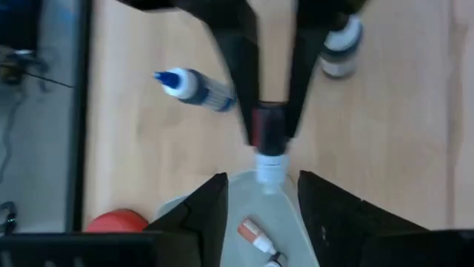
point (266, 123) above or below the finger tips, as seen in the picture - above
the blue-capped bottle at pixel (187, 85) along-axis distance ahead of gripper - 123 mm
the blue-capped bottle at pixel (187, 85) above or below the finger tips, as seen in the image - above
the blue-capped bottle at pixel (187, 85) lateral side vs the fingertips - left
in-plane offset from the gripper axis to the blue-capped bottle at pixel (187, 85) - left 58 mm and up 24 mm
